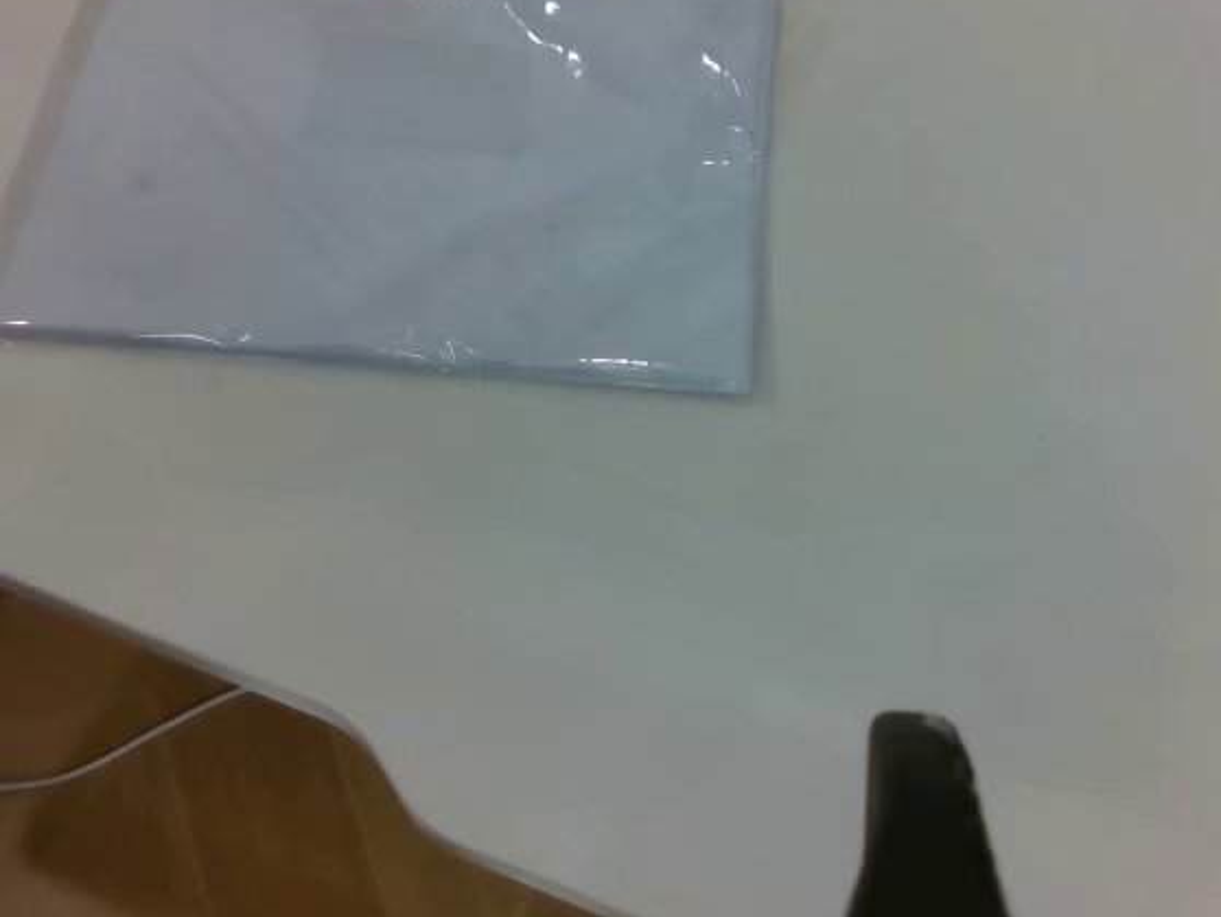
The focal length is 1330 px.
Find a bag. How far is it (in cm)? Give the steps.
Pixel: (478, 160)
Edge pixels: (61, 114), (765, 171)
Size in pixels = sqrt((765 - 61)^2 + (171 - 114)^2) = 706 px
True size: about 30.5 cm
Depth = focal length * true size / size in pixels = 1330 * 30.5 / 706 = 57.5 cm
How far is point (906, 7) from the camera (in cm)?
63.7
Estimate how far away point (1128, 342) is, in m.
0.555
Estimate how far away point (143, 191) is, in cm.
56.4
